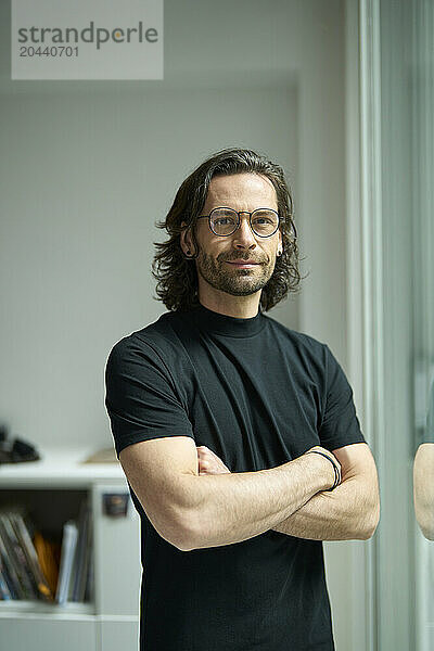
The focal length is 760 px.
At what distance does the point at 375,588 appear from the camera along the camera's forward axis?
6.33ft

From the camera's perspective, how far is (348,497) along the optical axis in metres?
1.23

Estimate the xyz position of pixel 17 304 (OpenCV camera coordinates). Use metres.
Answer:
(-0.67, -0.07, 2.56)

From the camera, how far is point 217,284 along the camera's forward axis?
1244mm

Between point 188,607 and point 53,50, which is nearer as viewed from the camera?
point 188,607

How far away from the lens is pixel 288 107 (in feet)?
8.07

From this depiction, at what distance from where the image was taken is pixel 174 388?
1171 millimetres

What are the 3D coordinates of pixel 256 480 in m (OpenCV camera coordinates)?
(0.06, 0.22, 1.10)

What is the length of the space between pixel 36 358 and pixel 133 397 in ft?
4.99

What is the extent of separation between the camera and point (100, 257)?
2.53 m

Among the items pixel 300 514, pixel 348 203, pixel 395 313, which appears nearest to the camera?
pixel 300 514

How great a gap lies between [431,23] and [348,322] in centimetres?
117

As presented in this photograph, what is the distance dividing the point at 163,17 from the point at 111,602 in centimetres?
174

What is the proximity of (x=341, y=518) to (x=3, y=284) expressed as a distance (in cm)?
169

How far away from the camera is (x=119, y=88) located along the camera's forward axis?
2439mm

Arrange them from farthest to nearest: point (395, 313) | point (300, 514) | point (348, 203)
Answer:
1. point (348, 203)
2. point (395, 313)
3. point (300, 514)

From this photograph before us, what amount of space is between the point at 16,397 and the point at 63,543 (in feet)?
1.74

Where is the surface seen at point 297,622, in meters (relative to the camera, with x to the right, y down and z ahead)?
(0.13, 0.48, 1.24)

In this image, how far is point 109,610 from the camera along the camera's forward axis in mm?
2211

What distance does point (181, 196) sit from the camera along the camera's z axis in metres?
1.33

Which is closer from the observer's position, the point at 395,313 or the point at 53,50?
the point at 395,313

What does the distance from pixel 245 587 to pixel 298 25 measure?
5.71ft

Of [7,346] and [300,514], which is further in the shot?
[7,346]
